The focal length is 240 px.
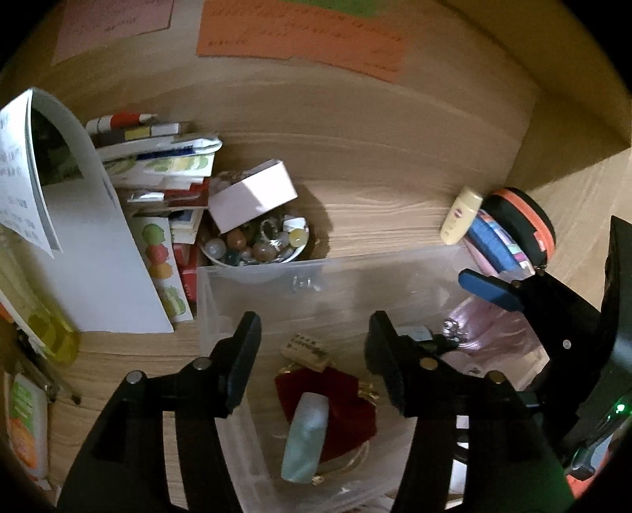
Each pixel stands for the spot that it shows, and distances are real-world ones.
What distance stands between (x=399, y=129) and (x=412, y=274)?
17.1 cm

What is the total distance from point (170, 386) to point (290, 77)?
0.809 feet

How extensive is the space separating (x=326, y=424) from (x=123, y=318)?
0.616 ft

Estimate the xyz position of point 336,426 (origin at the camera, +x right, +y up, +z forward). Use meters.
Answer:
(0.015, -0.120, 0.139)

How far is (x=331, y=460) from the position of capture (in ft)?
0.42

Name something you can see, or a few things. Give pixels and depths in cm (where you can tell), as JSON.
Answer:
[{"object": "small tan labelled tag", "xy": [306, 351], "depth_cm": 18.2}, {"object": "clear plastic bin", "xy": [252, 276]}, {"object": "blue case", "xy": [493, 240], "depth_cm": 30.2}, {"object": "cream tube", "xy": [460, 215], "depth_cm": 32.8}, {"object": "dark red pouch", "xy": [343, 410], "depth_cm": 14.5}, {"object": "white folder", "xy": [98, 257]}]

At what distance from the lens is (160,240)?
145mm

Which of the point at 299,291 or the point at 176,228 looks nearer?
the point at 176,228

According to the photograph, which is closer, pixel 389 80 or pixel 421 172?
pixel 389 80

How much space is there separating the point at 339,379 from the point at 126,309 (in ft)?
0.59

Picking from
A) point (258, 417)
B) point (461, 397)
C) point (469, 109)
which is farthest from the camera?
point (469, 109)

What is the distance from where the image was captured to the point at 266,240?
0.666 feet

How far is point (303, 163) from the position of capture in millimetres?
255

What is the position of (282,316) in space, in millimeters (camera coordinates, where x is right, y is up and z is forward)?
(-31, -57, 218)

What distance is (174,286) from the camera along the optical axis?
0.562ft

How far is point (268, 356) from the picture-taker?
0.629ft

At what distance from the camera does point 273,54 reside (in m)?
0.16

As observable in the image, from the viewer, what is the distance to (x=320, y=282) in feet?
0.66
